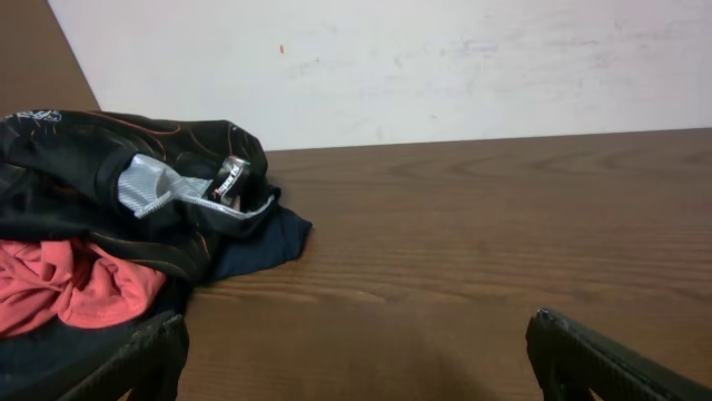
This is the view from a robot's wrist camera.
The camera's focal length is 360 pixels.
- the black fabric @ (68, 149) distance from fingertips: 318 mm
- the cloth @ (65, 280) sideways correction: Left 230 mm
- axial distance tip to the cloth @ (65, 280): 153 mm
